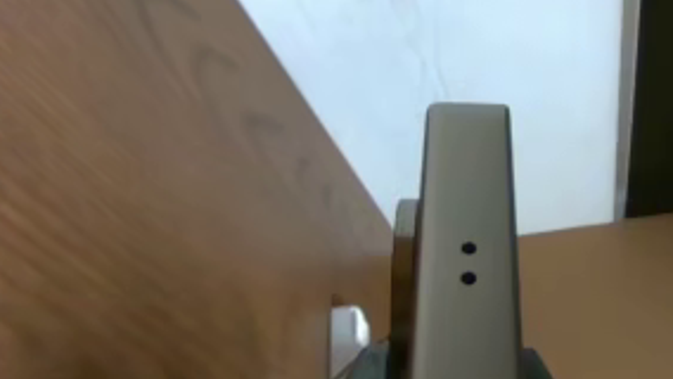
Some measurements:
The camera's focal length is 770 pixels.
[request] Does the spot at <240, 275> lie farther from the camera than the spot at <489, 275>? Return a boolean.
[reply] true
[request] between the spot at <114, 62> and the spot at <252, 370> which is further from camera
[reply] the spot at <252, 370>
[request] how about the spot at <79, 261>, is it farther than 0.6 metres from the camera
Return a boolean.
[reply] false
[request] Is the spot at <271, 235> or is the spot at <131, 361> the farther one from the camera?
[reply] the spot at <271, 235>
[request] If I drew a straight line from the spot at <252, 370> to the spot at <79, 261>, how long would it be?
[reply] 0.252 metres
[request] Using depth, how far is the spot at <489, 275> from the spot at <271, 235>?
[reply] 0.662 metres
